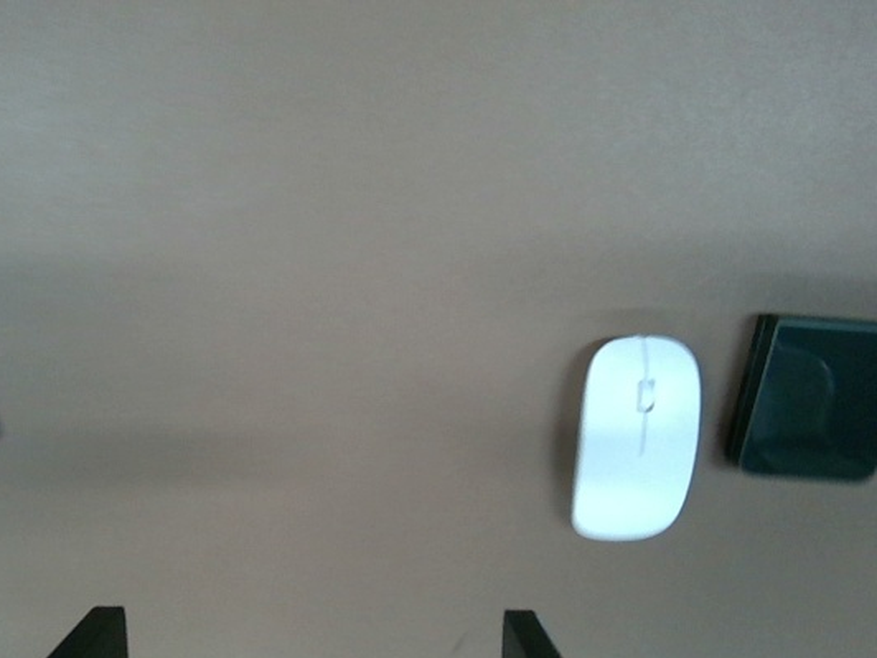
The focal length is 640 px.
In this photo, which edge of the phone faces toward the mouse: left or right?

left

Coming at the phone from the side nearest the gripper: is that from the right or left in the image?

left

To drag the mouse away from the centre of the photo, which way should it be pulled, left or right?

right

